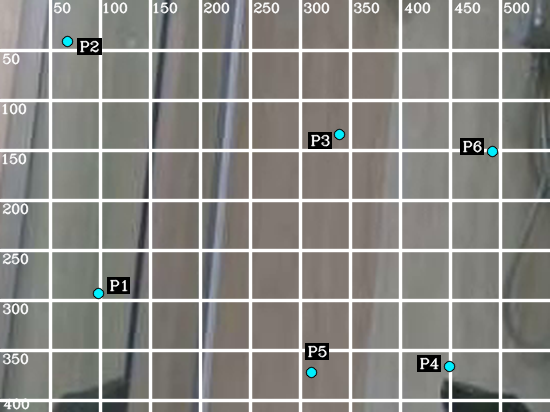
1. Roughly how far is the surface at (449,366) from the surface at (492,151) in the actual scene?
0.33 metres
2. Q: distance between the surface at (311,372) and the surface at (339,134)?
0.38 metres
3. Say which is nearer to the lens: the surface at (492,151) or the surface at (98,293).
the surface at (98,293)
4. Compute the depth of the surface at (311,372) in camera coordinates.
1.39 metres
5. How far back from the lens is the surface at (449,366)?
1.33 metres
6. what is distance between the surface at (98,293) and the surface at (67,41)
0.31 metres
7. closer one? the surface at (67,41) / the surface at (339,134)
the surface at (67,41)
